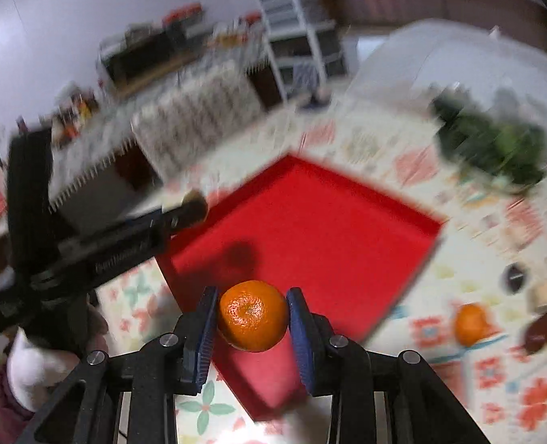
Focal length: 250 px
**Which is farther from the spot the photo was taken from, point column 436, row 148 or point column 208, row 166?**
point column 208, row 166

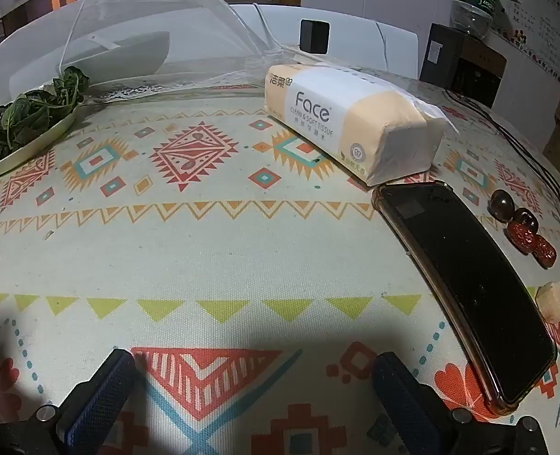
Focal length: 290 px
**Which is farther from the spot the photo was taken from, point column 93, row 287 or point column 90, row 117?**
point column 90, row 117

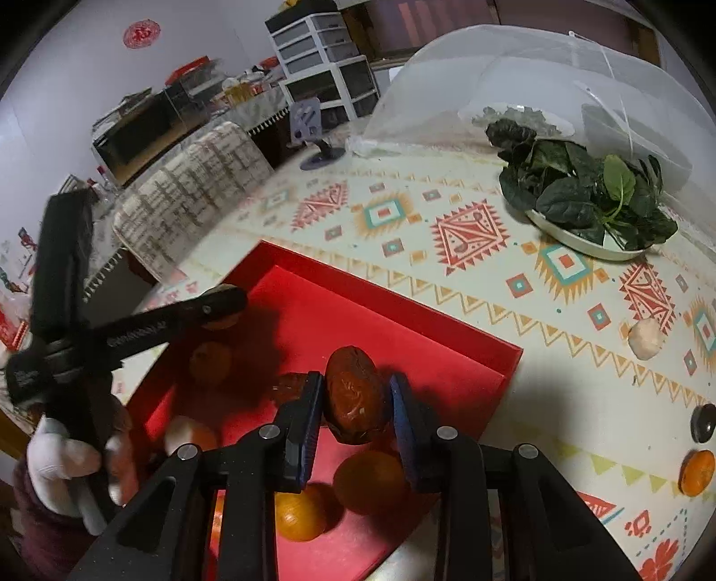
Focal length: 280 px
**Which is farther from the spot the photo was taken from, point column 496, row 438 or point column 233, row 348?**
point column 233, row 348

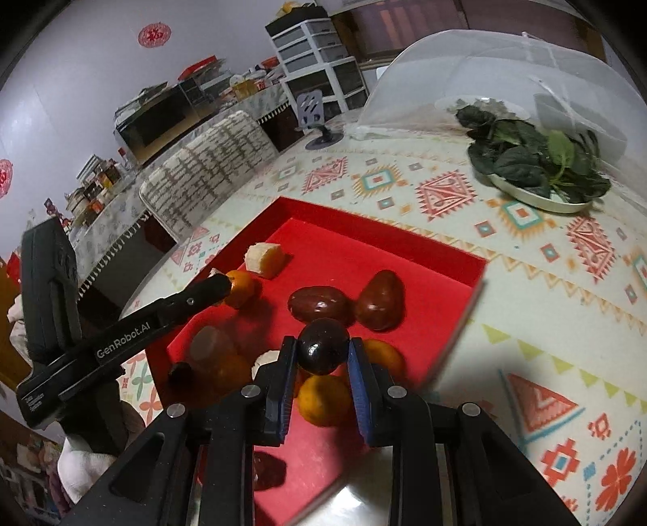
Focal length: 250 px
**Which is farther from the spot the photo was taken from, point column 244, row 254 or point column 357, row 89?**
point column 357, row 89

